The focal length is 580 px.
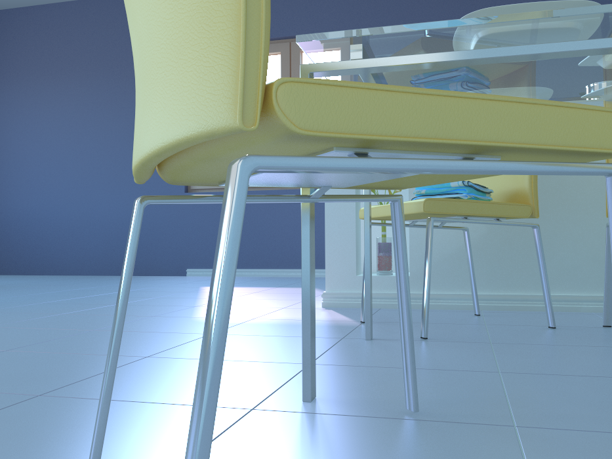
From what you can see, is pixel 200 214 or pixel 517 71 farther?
pixel 200 214

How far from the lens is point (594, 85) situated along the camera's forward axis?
1.18 metres

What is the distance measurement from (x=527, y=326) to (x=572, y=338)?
0.22m

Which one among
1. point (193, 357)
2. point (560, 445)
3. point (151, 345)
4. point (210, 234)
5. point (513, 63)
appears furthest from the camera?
point (210, 234)

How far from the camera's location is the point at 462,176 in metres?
0.70

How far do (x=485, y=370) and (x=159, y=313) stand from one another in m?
1.41

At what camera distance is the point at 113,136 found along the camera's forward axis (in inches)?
204

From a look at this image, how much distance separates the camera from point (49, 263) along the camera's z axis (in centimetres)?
532

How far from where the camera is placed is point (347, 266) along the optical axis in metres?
2.38

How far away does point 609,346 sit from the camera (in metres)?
1.42

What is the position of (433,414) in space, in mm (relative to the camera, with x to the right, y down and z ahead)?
(191, 277, 866)

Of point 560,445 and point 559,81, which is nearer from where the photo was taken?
point 560,445

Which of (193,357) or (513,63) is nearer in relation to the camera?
(513,63)

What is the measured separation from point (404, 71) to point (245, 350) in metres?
0.75

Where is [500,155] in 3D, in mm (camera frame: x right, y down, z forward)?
(179, -68, 531)

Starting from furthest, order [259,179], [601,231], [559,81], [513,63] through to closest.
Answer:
[601,231]
[559,81]
[513,63]
[259,179]

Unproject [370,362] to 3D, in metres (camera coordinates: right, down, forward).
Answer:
(0.14, 0.29, 1.25)

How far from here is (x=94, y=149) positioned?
5.24 metres

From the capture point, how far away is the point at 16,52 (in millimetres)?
5481

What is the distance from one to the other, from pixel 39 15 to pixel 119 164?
5.41ft

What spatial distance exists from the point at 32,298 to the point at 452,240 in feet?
6.78

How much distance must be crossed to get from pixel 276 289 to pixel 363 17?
247 cm

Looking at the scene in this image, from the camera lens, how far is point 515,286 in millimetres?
2203
